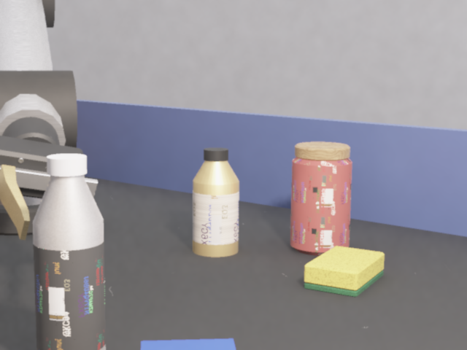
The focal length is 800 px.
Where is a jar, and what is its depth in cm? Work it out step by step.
Pixel: (320, 197)
Opposite edges: (291, 198), (350, 199)
Size in the image = sqrt((350 - 291)**2 + (199 - 198)**2) = 59 px
Physical size ~ 7.1 cm
Distance = focal length * physical size / size in the image = 800 * 7.1 / 59 = 96.3 cm
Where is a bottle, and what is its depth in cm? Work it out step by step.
Pixel: (68, 260)
Opposite edges: (34, 252), (104, 251)
Size in the image = sqrt((104 - 34)**2 + (252 - 251)**2) = 70 px
Physical size ~ 5.3 cm
Distance = focal length * physical size / size in the image = 800 * 5.3 / 70 = 60.6 cm
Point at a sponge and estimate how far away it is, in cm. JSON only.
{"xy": [344, 270], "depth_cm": 81.9}
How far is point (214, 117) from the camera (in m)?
1.30
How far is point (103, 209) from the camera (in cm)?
121.7
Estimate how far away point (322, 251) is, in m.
0.96
